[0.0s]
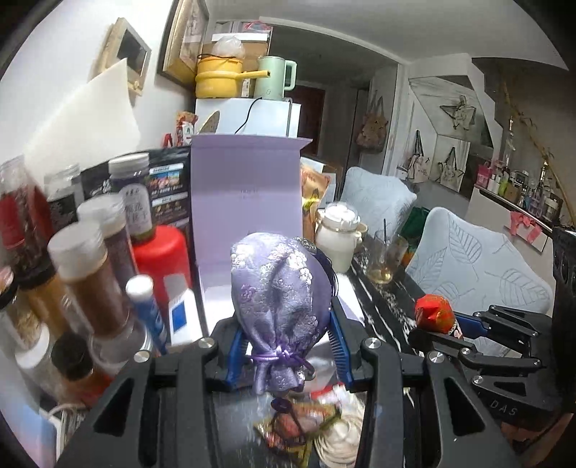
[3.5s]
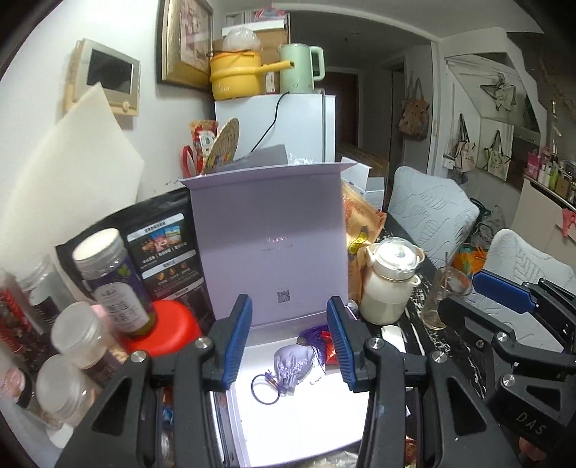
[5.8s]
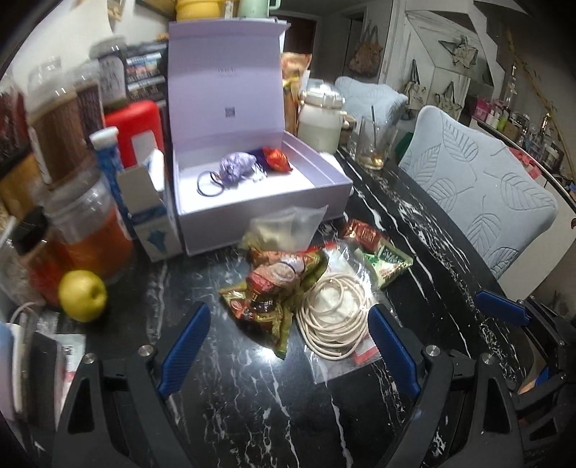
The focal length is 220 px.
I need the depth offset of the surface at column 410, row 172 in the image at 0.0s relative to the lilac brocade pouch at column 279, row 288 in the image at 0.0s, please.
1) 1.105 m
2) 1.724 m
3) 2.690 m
2
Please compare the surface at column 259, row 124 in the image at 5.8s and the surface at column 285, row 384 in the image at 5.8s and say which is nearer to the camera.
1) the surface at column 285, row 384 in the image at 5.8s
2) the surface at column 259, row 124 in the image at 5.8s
1
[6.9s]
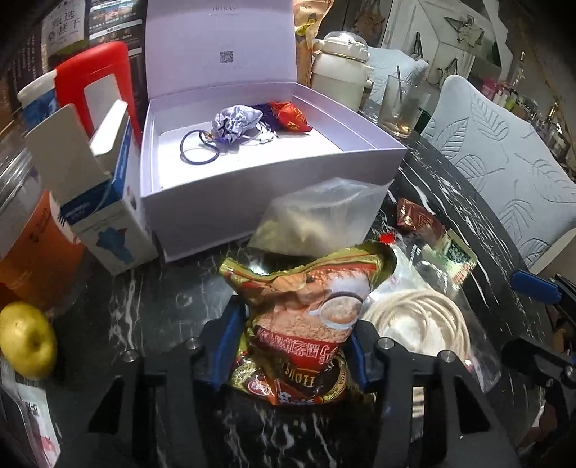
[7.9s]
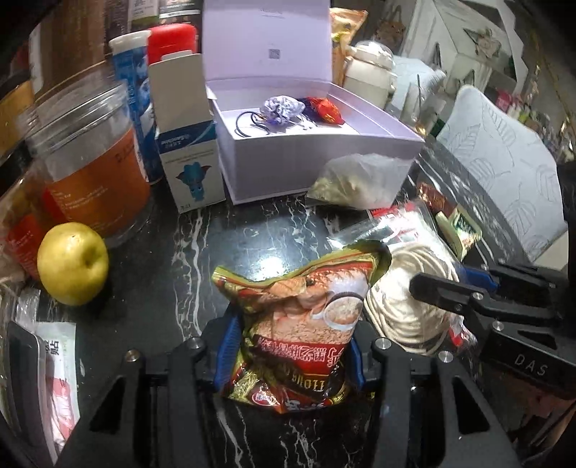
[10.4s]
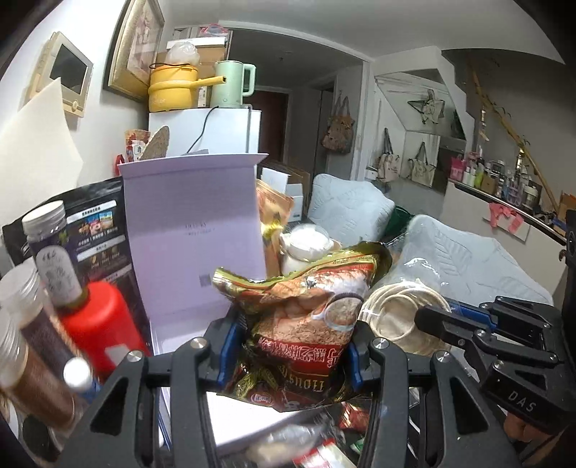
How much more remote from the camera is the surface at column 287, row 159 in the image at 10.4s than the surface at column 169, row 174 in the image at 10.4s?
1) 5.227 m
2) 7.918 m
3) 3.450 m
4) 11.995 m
3
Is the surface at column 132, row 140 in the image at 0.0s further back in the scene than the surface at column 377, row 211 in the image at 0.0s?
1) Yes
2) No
2
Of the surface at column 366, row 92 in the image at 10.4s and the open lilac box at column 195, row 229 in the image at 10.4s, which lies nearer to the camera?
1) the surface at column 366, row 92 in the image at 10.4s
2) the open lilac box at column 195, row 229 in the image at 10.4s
2
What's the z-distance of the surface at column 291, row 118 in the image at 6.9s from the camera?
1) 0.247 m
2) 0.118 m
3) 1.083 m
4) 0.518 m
1
